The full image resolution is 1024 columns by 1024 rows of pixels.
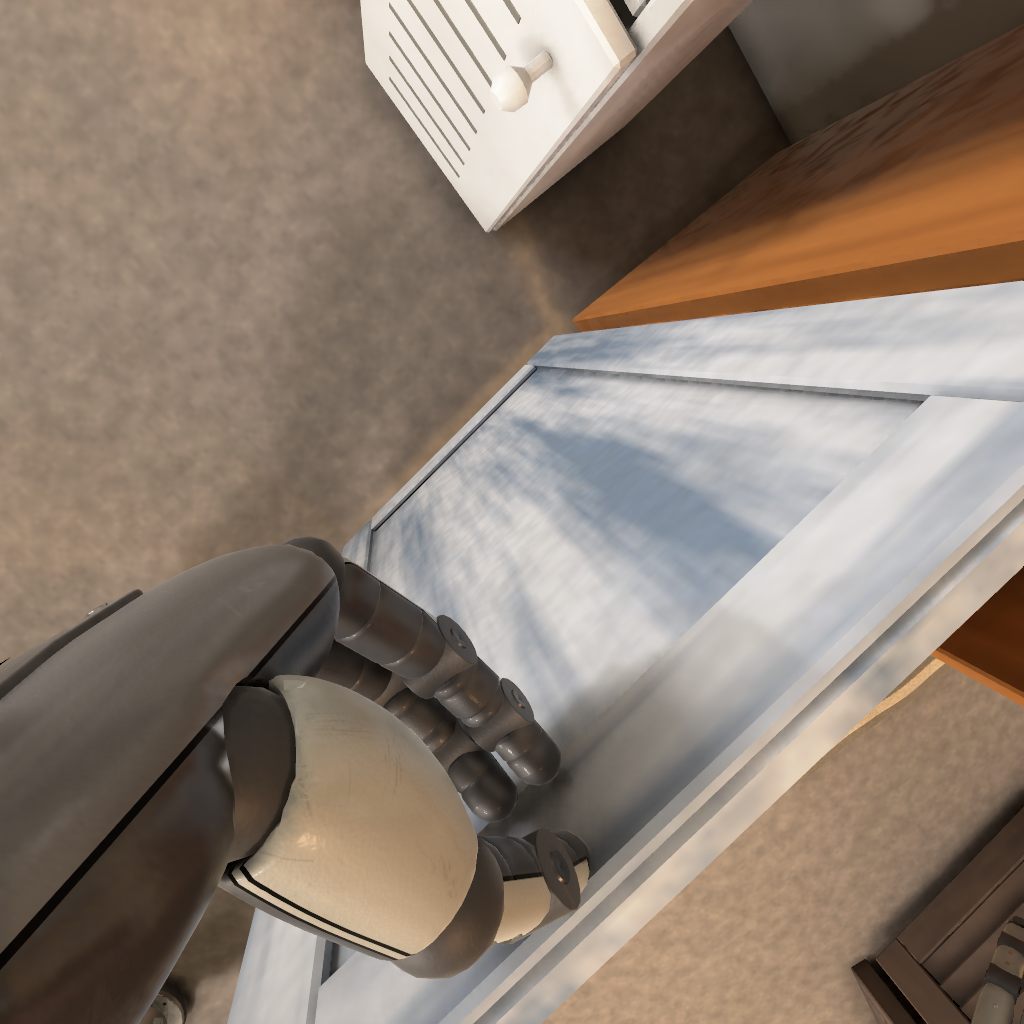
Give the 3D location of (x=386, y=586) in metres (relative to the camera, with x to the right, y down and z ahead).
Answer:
(-0.025, 0.015, 0.129)

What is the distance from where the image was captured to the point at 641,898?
13.0 cm

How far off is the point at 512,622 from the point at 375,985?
0.413ft

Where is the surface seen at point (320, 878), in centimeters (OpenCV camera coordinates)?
(-2.1, 4.0, 7.1)

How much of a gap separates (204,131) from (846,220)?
1.850ft

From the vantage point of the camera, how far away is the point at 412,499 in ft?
1.95

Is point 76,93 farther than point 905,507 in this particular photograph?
Yes

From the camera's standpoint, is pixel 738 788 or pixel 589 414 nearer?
pixel 738 788

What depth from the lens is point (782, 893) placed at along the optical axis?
0.93m

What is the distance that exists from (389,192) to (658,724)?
0.62 metres

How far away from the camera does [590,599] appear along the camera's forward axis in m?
0.22

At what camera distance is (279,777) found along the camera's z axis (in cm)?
7.0

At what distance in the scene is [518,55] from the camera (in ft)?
1.08

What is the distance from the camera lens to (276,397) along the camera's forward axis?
2.157 feet

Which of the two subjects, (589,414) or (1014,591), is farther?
(1014,591)

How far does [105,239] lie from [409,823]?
0.70 m

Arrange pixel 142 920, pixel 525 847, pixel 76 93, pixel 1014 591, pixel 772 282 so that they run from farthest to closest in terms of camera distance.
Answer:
1. pixel 76 93
2. pixel 1014 591
3. pixel 772 282
4. pixel 525 847
5. pixel 142 920

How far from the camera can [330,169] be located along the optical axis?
0.62 m

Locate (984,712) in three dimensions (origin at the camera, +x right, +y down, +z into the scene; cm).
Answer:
(66.6, 28.3, 92.1)

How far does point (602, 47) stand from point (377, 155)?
16.67 inches

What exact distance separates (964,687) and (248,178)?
1074 millimetres

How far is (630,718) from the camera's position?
15.4 centimetres

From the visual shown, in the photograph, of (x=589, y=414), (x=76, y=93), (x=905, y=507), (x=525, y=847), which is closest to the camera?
(x=525, y=847)
